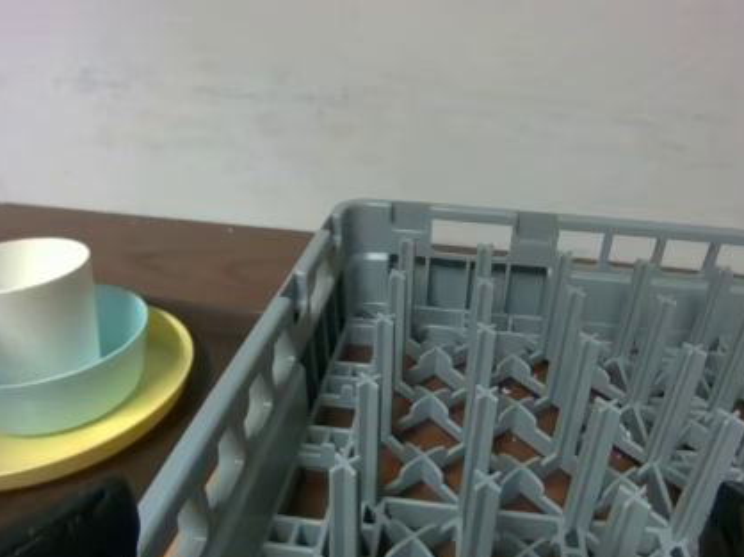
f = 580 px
Input: Which way should the gripper drift, right or left, to bump into the cup?
1) right
2) left
Output: 2) left
Input: Does hugging the right side of the frame give less or more clearance from the cup than hugging the left side?
1) more
2) less
Output: 1) more
